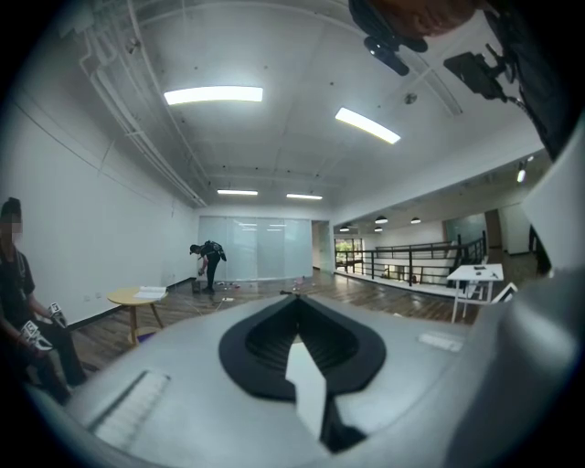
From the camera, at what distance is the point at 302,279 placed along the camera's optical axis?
406.9cm

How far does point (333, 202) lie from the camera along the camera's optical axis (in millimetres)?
5400

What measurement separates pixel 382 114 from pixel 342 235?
399.9 cm

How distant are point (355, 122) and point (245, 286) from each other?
414.8cm

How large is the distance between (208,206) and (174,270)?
229.2cm

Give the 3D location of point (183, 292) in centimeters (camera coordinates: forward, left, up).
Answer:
(254.1, 254.5, -143.3)

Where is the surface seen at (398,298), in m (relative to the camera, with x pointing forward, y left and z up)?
(2.156, -2.020, -1.330)

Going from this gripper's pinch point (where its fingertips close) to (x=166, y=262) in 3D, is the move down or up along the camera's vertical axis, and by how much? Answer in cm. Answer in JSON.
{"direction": "down", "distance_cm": 71.9}

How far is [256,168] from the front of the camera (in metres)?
3.755

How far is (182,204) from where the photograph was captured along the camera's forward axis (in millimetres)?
3206

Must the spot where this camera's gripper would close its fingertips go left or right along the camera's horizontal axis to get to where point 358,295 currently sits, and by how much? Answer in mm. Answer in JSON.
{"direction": "right", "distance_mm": 1374}

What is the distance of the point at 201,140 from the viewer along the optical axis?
236.9cm

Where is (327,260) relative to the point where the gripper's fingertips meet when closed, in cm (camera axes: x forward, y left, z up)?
(516.2, -131.9, -116.1)

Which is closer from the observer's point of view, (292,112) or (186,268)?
(292,112)

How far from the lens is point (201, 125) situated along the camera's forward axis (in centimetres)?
200.1

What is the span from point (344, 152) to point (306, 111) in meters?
1.525

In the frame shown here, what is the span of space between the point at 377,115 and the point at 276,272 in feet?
16.065

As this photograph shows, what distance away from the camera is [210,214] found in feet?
13.693

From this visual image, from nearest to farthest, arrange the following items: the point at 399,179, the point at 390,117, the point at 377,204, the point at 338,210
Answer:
the point at 390,117 < the point at 399,179 < the point at 377,204 < the point at 338,210

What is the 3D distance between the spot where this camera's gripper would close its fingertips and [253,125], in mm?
3088

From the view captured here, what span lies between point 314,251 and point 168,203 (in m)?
5.122

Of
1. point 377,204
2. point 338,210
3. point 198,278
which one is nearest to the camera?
point 377,204

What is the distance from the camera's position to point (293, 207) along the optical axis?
5003mm

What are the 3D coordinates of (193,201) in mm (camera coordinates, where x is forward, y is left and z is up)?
(3803, 3191, 907)

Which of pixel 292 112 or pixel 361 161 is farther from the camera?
pixel 361 161

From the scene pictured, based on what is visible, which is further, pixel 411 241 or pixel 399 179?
pixel 411 241

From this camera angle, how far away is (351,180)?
167.40 inches
